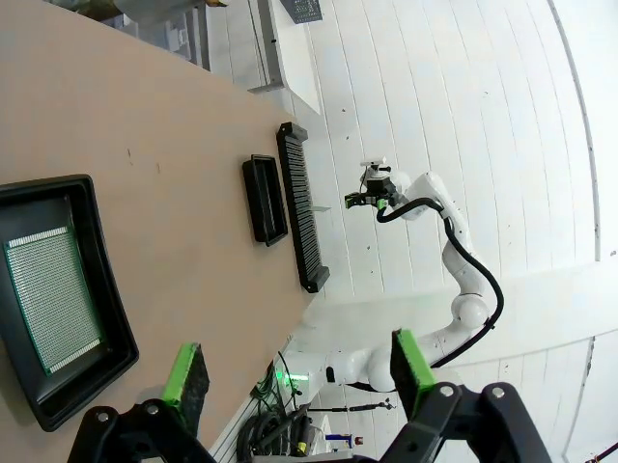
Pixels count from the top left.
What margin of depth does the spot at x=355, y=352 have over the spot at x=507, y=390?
Roughly 1.02 metres.
